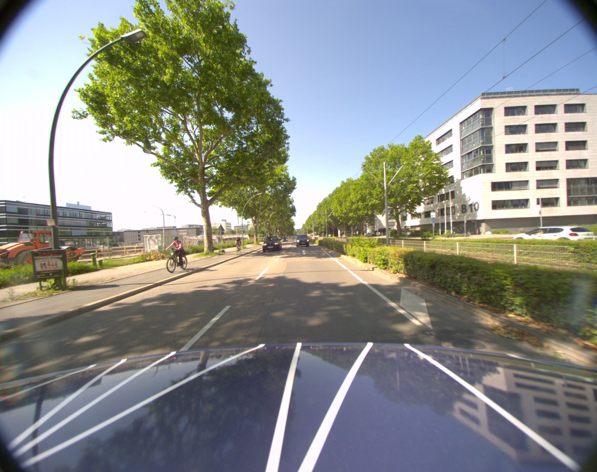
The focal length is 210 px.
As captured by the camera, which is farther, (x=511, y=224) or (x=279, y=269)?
(x=511, y=224)

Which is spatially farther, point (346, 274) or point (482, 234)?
point (482, 234)

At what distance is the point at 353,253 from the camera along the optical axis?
13.4 m

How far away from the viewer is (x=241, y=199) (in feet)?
143

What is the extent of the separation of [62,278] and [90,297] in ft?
4.25

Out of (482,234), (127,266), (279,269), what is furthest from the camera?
(482,234)

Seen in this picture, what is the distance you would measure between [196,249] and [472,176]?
4871 cm

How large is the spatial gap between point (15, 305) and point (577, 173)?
218ft

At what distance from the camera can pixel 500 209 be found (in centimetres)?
3732

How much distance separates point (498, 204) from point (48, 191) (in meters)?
53.8

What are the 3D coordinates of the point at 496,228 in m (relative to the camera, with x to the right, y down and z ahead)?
(35.52, -1.73, 37.90)

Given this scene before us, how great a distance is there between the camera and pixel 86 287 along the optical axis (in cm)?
782

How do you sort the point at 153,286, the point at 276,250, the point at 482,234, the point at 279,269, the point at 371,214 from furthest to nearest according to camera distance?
the point at 371,214, the point at 482,234, the point at 276,250, the point at 279,269, the point at 153,286

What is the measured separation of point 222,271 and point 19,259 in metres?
16.8

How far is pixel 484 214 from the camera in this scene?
3742cm

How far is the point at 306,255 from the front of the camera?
1701cm

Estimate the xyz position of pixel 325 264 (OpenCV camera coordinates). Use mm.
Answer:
(1515, 1491, 12177)

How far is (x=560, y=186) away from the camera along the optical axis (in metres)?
37.3

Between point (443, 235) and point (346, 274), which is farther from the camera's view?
point (443, 235)

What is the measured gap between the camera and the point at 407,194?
39.0 m

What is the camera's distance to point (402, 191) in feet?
125

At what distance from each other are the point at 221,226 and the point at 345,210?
49743 mm

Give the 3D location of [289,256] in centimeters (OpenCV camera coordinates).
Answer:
(-81, 149, 1700)
